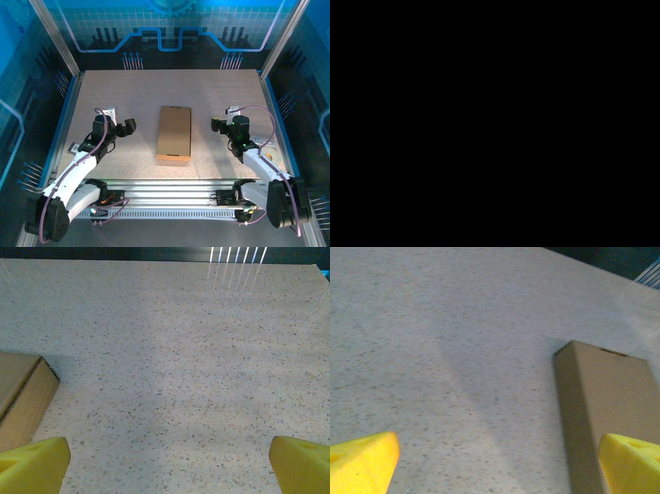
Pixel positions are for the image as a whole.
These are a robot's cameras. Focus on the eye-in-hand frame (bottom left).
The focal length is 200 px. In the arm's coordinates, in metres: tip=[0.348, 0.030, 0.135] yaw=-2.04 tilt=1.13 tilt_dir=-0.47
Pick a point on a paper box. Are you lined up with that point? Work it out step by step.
Paper box: at (23, 396)
Spot straight below the gripper: (168, 490)
Error right in the picture ≈ -0.146 m
Error up in the picture ≈ 0.076 m
Picture right, in the arm's axes = (cos(yaw), sin(yaw)) = (cos(-2.04), sin(-2.04)) = (-0.452, -0.892)
Picture up, in the arm's axes = (-sin(yaw), cos(yaw)) = (0.892, -0.452)
Move = error right × picture right + error up × picture up = -0.146 × (-0.452, -0.892) + 0.076 × (0.892, -0.452) = (0.134, 0.096) m
Goal = tip + move = (0.348, 0.030) + (0.134, 0.096) = (0.482, 0.126) m
Length of the move = √(0.134² + 0.096²) = 0.165 m
Lined up (within 0.02 m)? 0.165 ≥ 0.02, so no
